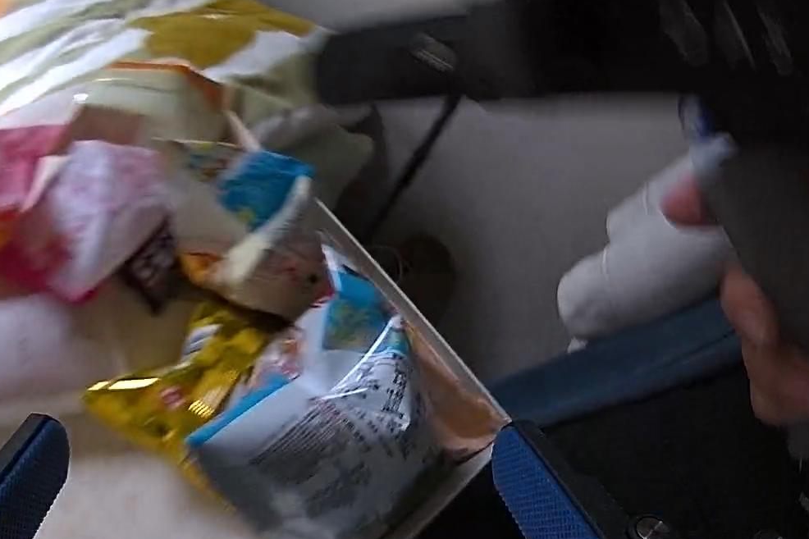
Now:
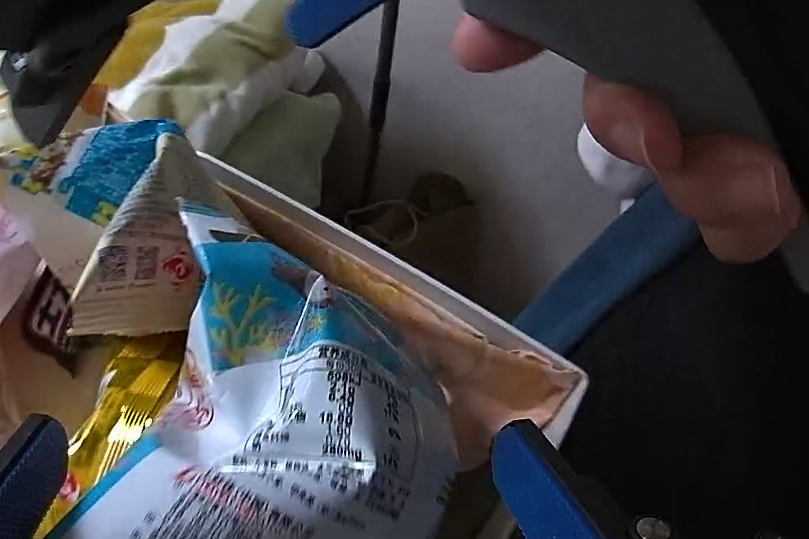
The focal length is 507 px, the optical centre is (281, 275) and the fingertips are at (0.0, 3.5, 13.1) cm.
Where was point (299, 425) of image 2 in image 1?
[374, 391]
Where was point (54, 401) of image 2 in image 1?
[140, 332]
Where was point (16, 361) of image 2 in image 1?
[116, 291]
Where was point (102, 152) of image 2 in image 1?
[256, 170]
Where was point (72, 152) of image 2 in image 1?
[236, 162]
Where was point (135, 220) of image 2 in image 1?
[287, 234]
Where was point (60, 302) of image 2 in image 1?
[163, 256]
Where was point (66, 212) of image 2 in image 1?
[217, 203]
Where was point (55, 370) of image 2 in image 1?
[140, 306]
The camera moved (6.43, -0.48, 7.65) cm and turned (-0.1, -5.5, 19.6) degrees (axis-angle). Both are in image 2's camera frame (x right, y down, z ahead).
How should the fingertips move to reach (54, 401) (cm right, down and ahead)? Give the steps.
Match in image 1: (140, 332)
Lens distortion: too large to triangulate
Estimated depth: about 21.5 cm
Right of the camera: about -10.6 cm
Down from the camera: about 5.9 cm
From the fingertips = (right, down, depth) - fingertips = (-10.6, 5.9, 21.5) - (0.0, 3.5, 13.1) = (-10.6, 2.4, 8.4) cm
Would closing now pinch that exact spot? no
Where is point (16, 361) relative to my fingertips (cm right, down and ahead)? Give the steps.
Match in image 1: (116, 291)
Lens distortion: too large to triangulate
Estimated depth: about 22.1 cm
Right of the camera: about -13.0 cm
Down from the camera: about 4.2 cm
From the fingertips = (right, down, depth) - fingertips = (-13.0, 4.2, 22.1) - (0.0, 3.5, 13.1) = (-13.0, 0.7, 9.0) cm
Would closing now pinch that exact spot? no
